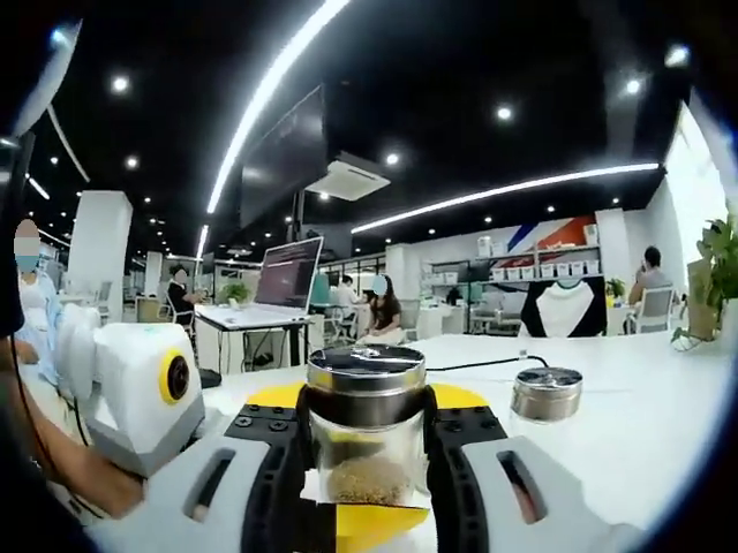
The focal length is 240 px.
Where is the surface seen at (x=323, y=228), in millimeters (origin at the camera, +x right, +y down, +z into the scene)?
(-386, -422, 2099)

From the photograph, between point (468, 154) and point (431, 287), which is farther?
point (431, 287)

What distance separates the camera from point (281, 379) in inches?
18.20

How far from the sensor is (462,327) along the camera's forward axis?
382.4 centimetres

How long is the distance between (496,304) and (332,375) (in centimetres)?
441.2

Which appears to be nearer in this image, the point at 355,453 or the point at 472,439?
the point at 472,439

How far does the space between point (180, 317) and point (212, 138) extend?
93.05 inches

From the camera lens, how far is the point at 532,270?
3.91 meters

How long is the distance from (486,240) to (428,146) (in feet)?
8.84

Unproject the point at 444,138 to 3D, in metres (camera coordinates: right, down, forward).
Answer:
(0.948, -1.694, 2.547)

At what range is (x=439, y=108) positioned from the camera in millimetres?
2042

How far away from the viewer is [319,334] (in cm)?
216.3

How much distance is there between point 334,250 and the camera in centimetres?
204.5

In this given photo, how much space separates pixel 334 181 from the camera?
3118 mm

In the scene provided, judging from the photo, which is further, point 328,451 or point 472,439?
point 328,451

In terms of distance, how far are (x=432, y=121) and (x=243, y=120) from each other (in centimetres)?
198.8

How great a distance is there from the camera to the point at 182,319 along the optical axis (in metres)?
2.57
